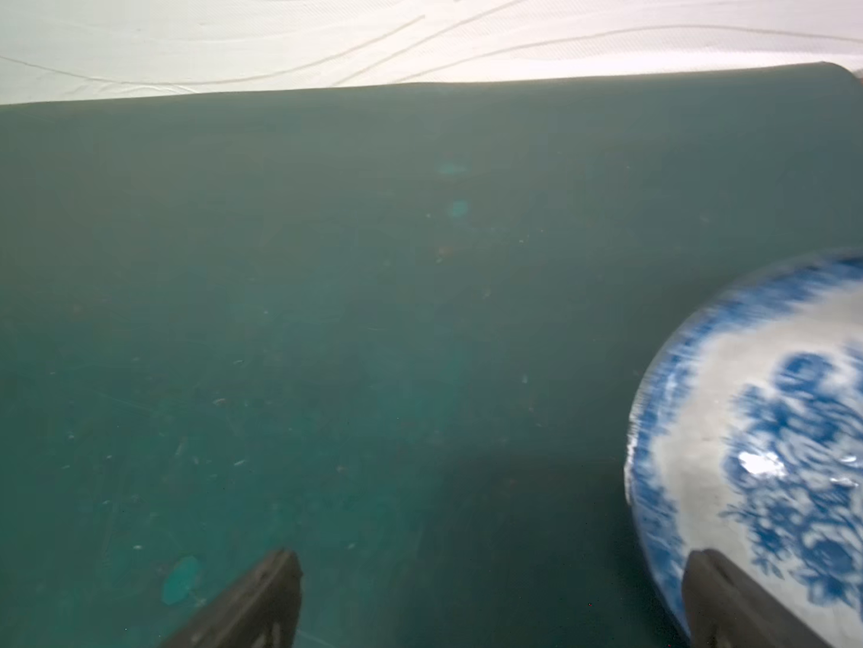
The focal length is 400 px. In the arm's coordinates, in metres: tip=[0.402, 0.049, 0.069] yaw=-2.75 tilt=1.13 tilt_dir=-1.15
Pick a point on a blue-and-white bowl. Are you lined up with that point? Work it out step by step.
Blue-and-white bowl: at (857, 461)
Going straight down, the gripper lands at: (487, 613)
Error right in the picture ≈ 0.127 m
Error up in the picture ≈ 0.038 m
Picture right, in the arm's axes = (cos(yaw), sin(yaw)) = (cos(-2.75), sin(-2.75)) = (-0.924, -0.382)
Picture up, in the arm's axes = (-sin(yaw), cos(yaw)) = (0.382, -0.924)
Move = error right * picture right + error up * picture up = 0.127 * (-0.924, -0.382) + 0.038 * (0.382, -0.924) = (-0.103, -0.084) m
Goal = tip + move = (0.402, 0.049) + (-0.103, -0.084) = (0.299, -0.035) m
Length of the move = sqrt((-0.103)^2 + (-0.084)^2) = 0.133 m
Lined up (within 0.02 m)? 0.133 >= 0.02, so no
